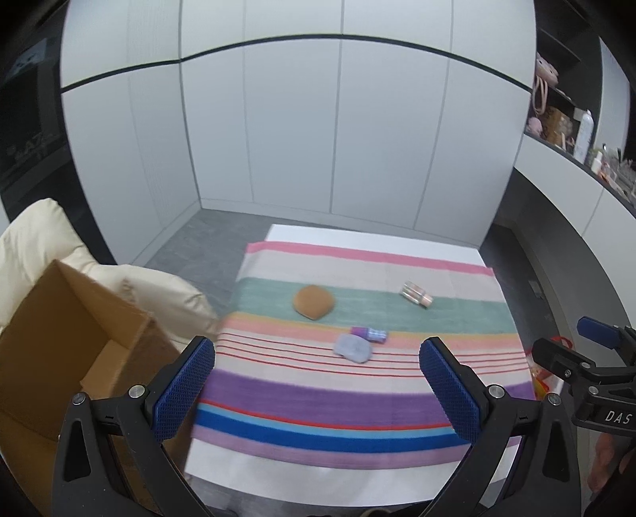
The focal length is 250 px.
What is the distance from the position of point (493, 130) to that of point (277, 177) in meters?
1.145

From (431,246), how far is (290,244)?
1.103ft

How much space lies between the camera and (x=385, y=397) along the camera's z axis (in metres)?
0.296

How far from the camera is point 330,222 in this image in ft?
4.492

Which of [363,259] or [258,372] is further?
[363,259]

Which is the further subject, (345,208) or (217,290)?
(345,208)

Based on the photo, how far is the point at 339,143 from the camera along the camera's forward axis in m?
1.049

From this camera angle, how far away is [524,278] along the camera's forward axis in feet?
3.652

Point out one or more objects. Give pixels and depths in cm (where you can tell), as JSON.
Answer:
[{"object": "small purple tube", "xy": [370, 333], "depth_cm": 35.5}, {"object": "cream padded chair", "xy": [52, 243]}, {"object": "pale lilac case", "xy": [353, 347], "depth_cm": 34.2}, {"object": "open cardboard box", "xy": [60, 350]}, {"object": "striped cloth", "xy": [358, 394], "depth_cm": 30.1}, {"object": "pink-capped bottle", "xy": [415, 294], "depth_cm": 41.4}]

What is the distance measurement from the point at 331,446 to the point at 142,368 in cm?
23.6

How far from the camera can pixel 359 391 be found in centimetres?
30.5

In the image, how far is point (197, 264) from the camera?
44.62 inches

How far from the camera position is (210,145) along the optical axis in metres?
1.193

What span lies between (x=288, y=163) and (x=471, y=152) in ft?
3.014

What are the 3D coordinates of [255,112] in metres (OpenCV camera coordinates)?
(-0.302, -0.782, 1.017)

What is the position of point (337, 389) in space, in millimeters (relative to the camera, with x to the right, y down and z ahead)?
(30, 167, 306)

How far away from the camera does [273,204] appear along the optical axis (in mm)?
1382

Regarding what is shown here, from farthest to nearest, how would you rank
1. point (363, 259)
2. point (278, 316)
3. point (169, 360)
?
point (363, 259), point (278, 316), point (169, 360)
